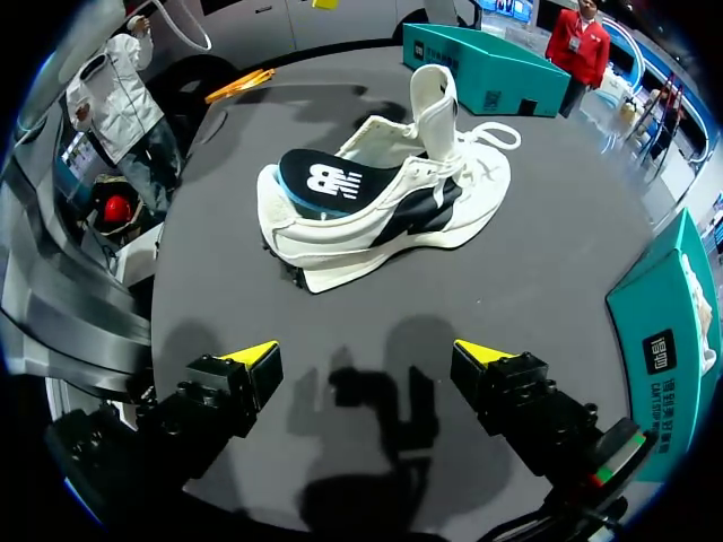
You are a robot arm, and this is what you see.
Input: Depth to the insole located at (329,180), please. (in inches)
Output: It's about 6.9 inches away.
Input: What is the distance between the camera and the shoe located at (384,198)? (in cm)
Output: Roughly 16.6 centimetres from the viewpoint.
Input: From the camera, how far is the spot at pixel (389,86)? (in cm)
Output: Approximately 44.5 centimetres.
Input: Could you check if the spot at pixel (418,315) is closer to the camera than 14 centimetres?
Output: no
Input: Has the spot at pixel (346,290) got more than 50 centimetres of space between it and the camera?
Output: no
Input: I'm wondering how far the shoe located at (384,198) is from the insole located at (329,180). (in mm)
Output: Around 46 millimetres.
